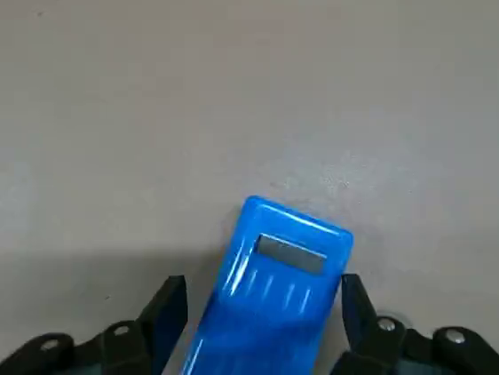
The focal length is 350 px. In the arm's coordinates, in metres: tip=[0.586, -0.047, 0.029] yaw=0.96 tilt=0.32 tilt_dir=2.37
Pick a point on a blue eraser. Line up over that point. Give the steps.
Blue eraser: pixel (271, 291)
Spot straight below the gripper: (266, 283)
Error right in the image ≈ 0.002 m
Error up in the image ≈ -0.001 m
Image right, in the arm's axes = (cos(yaw), sin(yaw)) = (cos(0.96), sin(0.96)) = (0.574, 0.819)
Image up, in the arm's axes = (-sin(yaw), cos(yaw)) = (-0.819, 0.574)
Move = error right × image right + error up × image up = 0.002 × (0.574, 0.819) + (-0.001) × (-0.819, 0.574) = (0.002, 0.001) m
Goal = tip + move = (0.586, -0.047) + (0.002, 0.001) = (0.588, -0.046) m
Distance to move = √(0.002² + 0.001²) = 0.002 m
Already lined up (within 0.02 m)? 0.002 < 0.02, so yes
